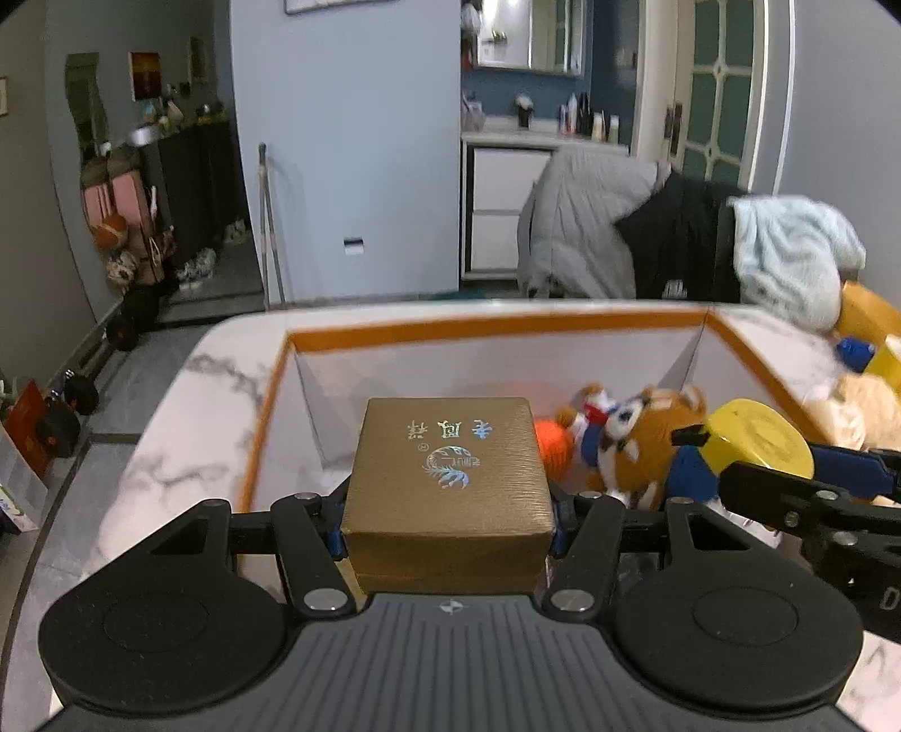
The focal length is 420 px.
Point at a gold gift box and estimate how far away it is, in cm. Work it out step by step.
Pixel: (449, 509)
Edges: (347, 496), (549, 495)
Apparent size = sqrt((549 - 347)**2 + (496 - 495)**2) = 202 px
Physical size ~ 5.3 cm
Distance from the camera = focal length * physical size / apparent size = 420 * 5.3 / 202 = 11.0 cm
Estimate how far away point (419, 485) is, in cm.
10.9
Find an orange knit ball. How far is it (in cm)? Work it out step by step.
Pixel: (555, 441)
Edges: (552, 420), (562, 476)
Apparent size = sqrt((562 - 552)**2 + (476 - 420)**2) = 57 px
Physical size ~ 3.9 cm
Distance from the camera = focal length * physical size / apparent size = 420 * 3.9 / 57 = 28.7 cm
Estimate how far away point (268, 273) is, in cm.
168.9
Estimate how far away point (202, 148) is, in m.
2.34
